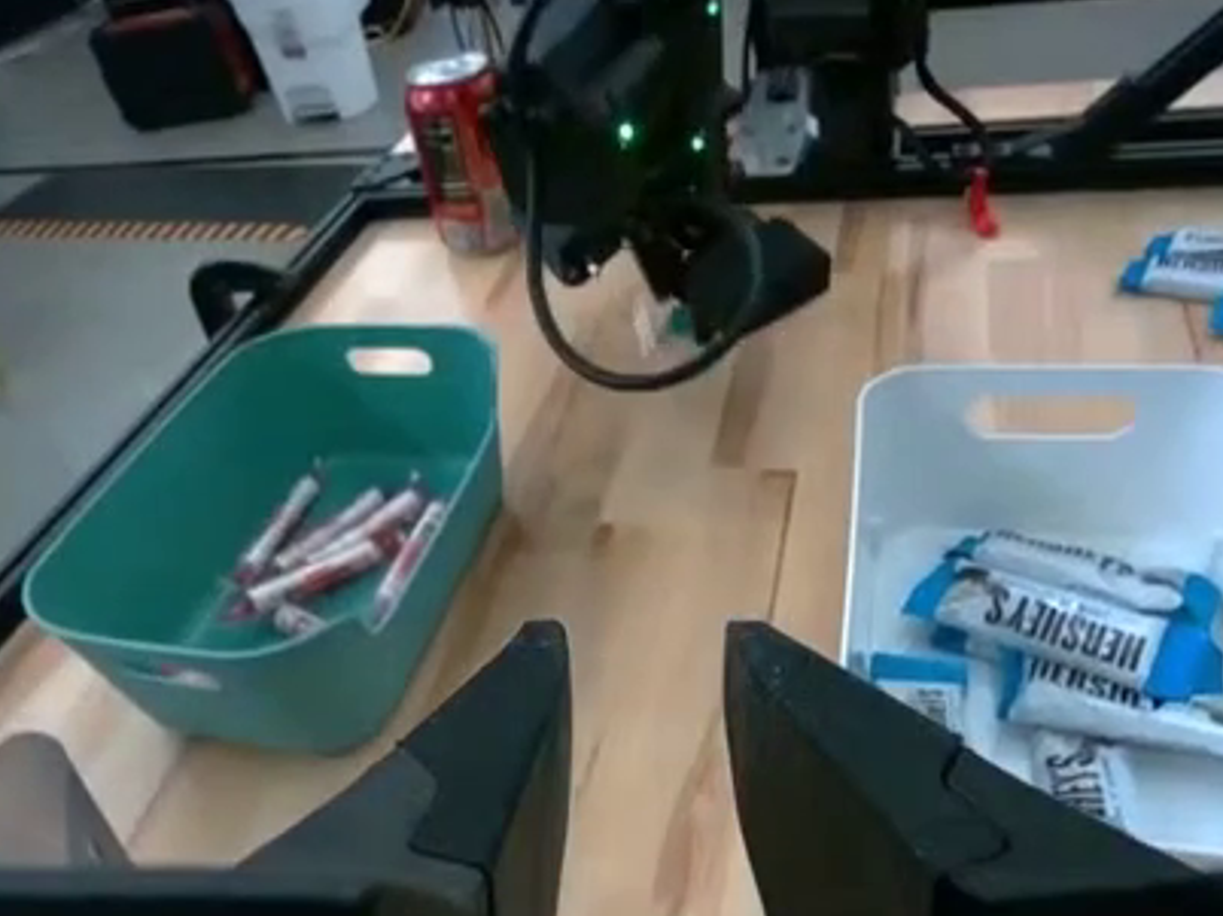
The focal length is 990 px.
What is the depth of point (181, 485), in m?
0.45
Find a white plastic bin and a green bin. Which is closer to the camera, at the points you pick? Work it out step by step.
White plastic bin: pixel (302, 59), depth: about 360.8 cm
Green bin: pixel (363, 400), depth: about 50.7 cm
Compare the depths: 50.7 < 360.8
Closer to the camera: green bin
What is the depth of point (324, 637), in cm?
33.5
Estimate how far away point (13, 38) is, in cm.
465.0
